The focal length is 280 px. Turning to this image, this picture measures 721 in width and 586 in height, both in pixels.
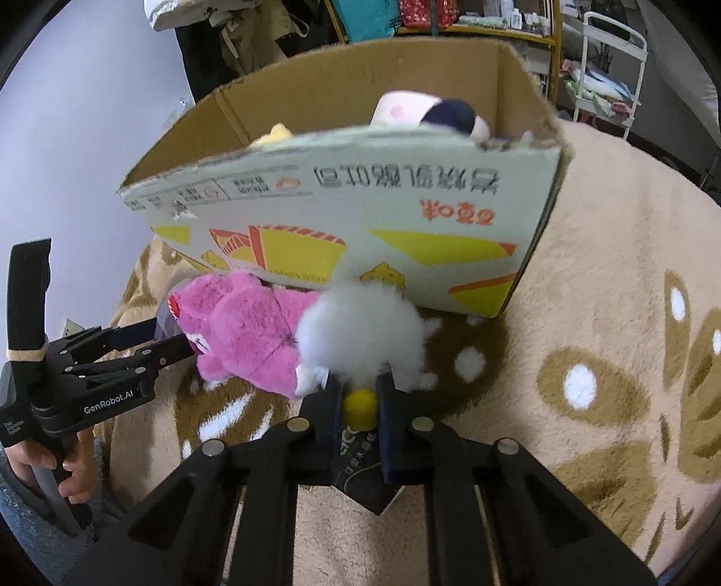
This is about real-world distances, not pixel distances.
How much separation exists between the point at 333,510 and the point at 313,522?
0.017m

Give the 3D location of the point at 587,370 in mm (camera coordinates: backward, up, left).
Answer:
(-120, -45, -135)

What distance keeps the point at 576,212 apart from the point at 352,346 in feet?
0.662

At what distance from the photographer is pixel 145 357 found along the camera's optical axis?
13.5cm

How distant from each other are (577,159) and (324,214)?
26.6 cm

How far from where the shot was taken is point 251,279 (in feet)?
0.568

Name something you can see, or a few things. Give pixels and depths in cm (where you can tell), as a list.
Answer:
- open cardboard box [369, 216]: 9.4 cm
- white fluffy plush [360, 334]: 11.2 cm
- white rack [608, 67]
- dark packet [365, 474]: 11.1 cm

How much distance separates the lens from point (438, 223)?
87 millimetres

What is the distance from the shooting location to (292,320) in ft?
0.474

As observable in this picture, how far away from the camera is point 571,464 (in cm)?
9.9

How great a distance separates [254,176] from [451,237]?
0.072 meters

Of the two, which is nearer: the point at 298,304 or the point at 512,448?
the point at 512,448

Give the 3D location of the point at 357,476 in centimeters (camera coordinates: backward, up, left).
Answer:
(-11.2, -8.7, 0.1)

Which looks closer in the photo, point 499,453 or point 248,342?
point 499,453

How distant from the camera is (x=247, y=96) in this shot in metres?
0.188

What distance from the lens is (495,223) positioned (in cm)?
7.9

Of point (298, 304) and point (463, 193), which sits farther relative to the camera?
point (298, 304)

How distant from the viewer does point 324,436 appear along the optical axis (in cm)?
7.4
